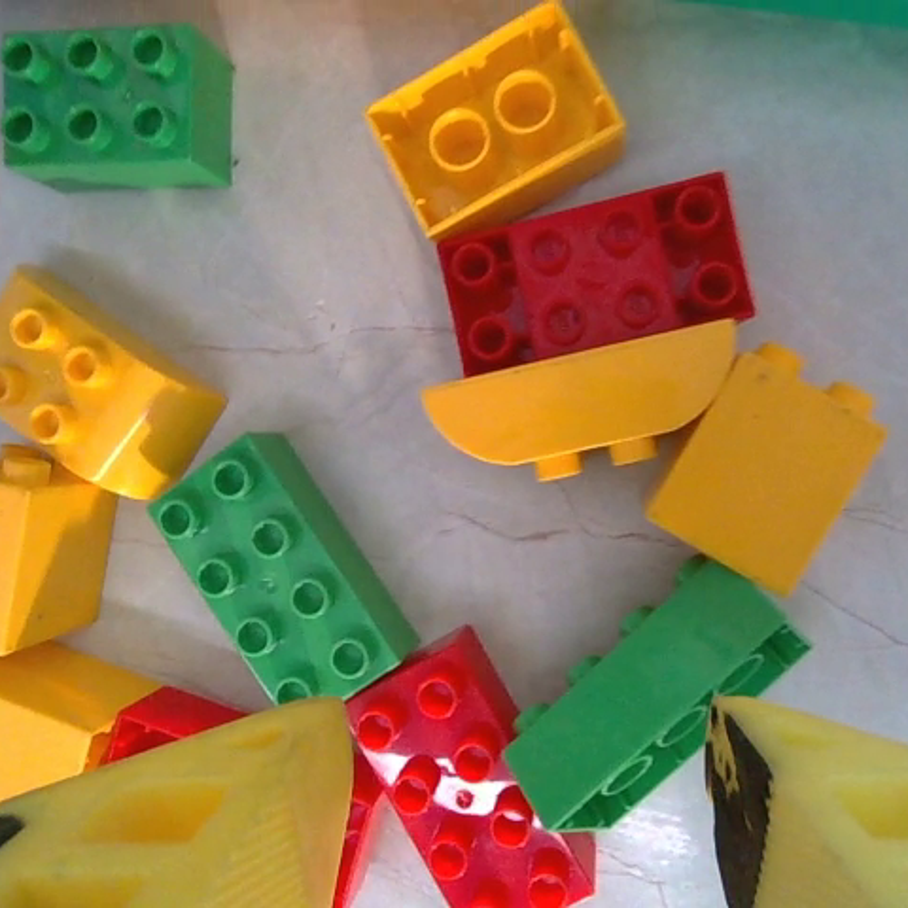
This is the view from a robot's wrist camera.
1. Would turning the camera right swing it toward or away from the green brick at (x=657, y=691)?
toward
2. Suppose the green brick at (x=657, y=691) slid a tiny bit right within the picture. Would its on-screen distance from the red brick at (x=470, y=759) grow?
yes
